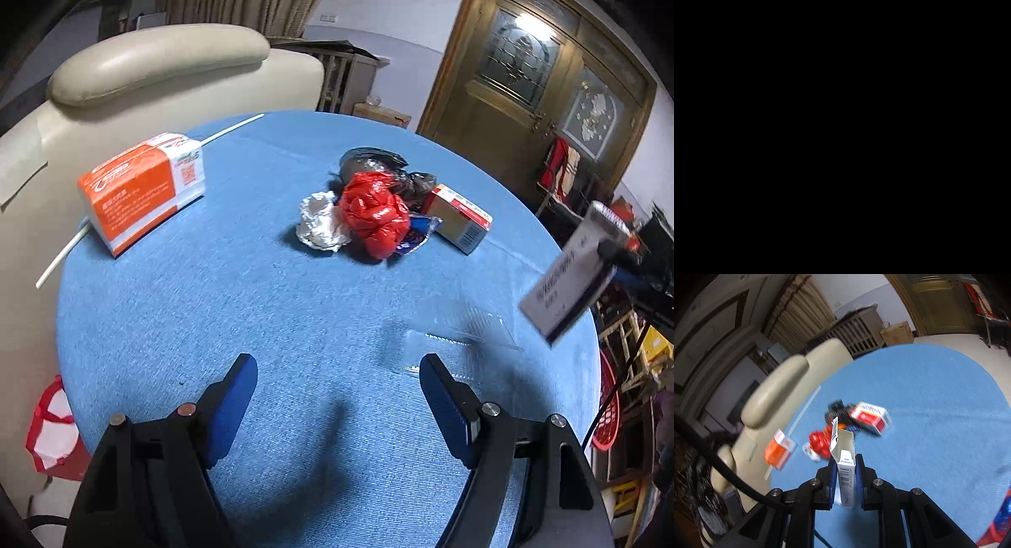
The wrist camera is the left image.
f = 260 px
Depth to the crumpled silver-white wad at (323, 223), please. 22.4 centimeters or so.
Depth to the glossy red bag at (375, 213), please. 21.5 centimeters or so.
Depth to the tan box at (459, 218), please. 27.4 centimeters or so.
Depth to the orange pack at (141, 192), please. 18.4 centimeters or so.
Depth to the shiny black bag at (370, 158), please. 28.9 centimeters or so.
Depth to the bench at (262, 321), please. 19.0 centimeters or so.
